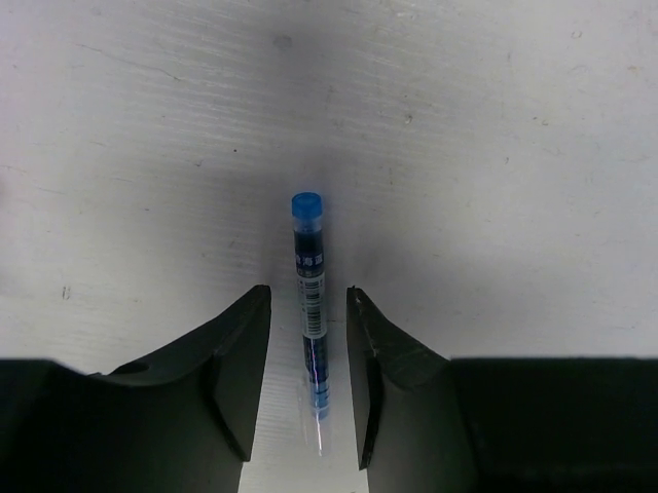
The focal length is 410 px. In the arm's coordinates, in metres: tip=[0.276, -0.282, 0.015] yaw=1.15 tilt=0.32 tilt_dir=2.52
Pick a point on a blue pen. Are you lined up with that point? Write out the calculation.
Blue pen: at (306, 204)
Going straight down, the gripper lands at: (306, 295)
Offset right in the image ≈ 0.001 m
Offset up in the image ≈ 0.039 m
Image right, in the arm's axes = (cos(yaw), sin(yaw)) = (cos(1.15), sin(1.15)) = (0.408, 0.913)
Image up, in the arm's axes = (-sin(yaw), cos(yaw)) = (-0.913, 0.408)
Move = offset right × image right + offset up × image up = 0.001 × (0.408, 0.913) + 0.039 × (-0.913, 0.408) = (-0.035, 0.017) m
New position = tip + move = (0.276, -0.282) + (-0.035, 0.017) = (0.241, -0.265) m
Distance to move = √((-0.035)² + 0.017²) = 0.039 m
Lined up (within 0.02 m)? 0.039 ≥ 0.02, so no
